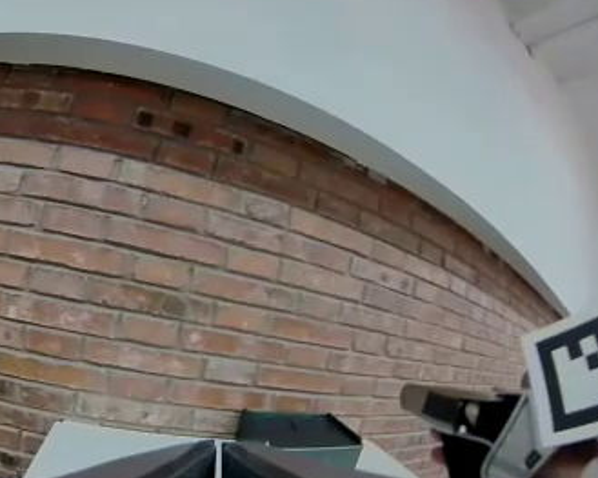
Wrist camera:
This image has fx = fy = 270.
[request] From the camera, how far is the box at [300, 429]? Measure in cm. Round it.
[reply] 50
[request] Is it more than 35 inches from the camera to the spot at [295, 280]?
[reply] no
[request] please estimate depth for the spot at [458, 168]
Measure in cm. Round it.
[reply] 71
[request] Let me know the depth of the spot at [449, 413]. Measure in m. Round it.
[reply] 0.16
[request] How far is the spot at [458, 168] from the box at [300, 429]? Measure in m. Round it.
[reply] 0.74
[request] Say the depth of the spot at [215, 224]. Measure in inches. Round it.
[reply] 21
